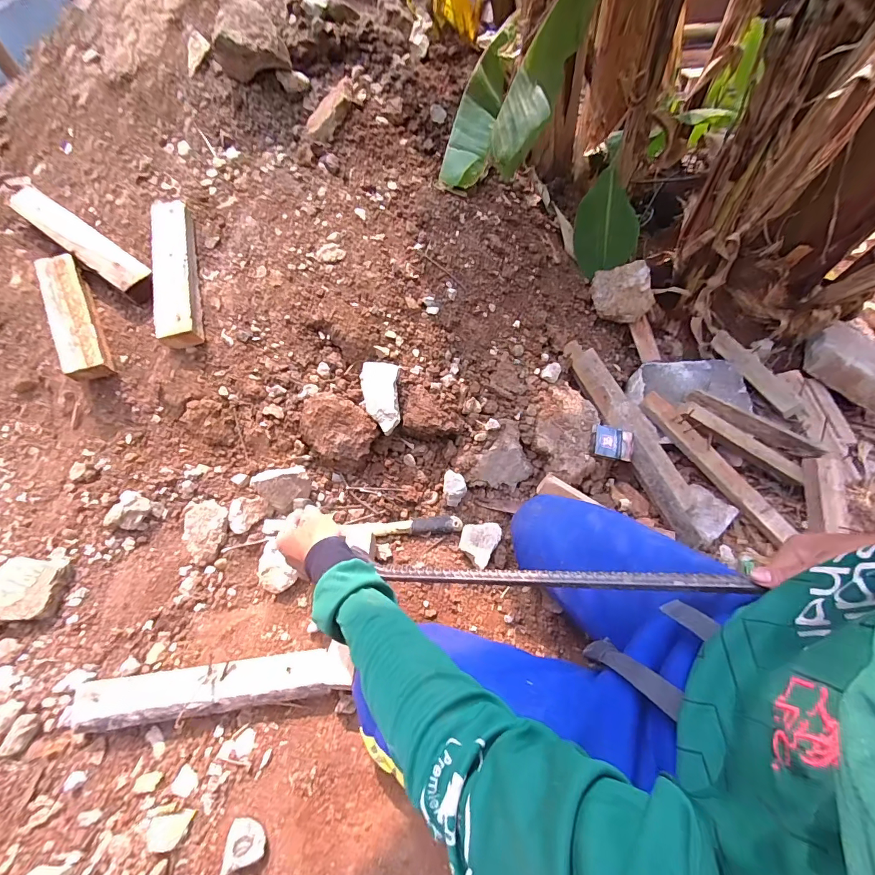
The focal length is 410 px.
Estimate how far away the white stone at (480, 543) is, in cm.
71.4
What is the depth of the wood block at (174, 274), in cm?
71.7
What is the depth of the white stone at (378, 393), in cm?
71.5
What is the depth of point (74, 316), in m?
0.663
